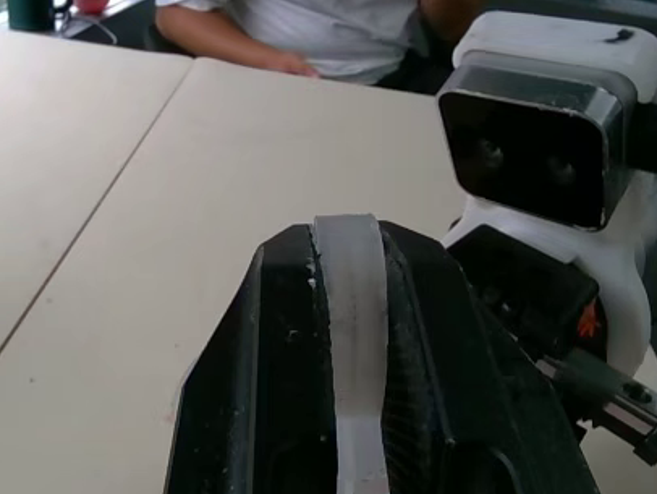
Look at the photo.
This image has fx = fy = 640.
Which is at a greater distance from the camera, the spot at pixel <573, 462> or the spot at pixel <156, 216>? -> The spot at pixel <156, 216>.
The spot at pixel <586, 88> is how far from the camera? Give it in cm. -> 14.0 cm.
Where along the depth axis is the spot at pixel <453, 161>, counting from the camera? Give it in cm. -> 17.1 cm.
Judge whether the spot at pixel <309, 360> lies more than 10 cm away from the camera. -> No.
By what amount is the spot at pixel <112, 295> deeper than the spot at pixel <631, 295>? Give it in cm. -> 19.9 cm.
